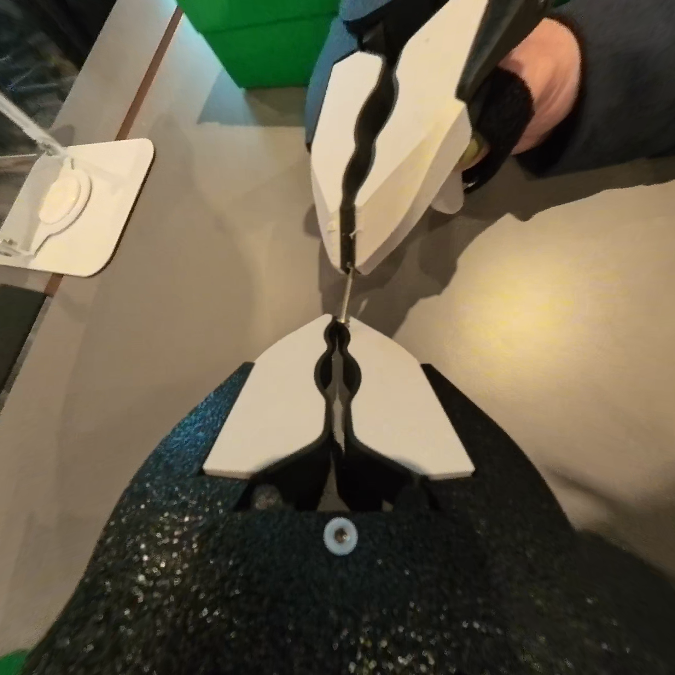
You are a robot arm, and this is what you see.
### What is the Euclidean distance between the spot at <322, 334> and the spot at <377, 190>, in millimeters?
54

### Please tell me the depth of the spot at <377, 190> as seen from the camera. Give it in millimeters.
92

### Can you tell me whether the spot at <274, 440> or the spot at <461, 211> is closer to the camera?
spot at <274, 440>

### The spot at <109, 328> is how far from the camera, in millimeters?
268

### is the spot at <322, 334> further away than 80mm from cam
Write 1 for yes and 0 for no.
1

